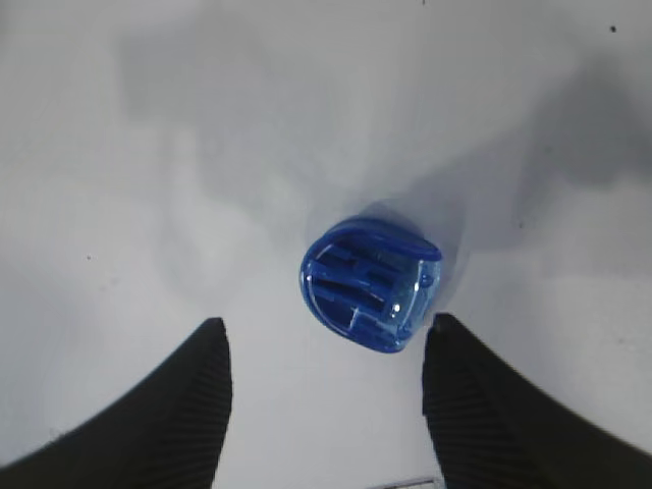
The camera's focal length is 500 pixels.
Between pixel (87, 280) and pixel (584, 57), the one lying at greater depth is pixel (87, 280).
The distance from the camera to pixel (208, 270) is 180 mm.
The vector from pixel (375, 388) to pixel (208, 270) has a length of 72 mm.
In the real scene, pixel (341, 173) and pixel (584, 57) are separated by 75 mm, point to point.
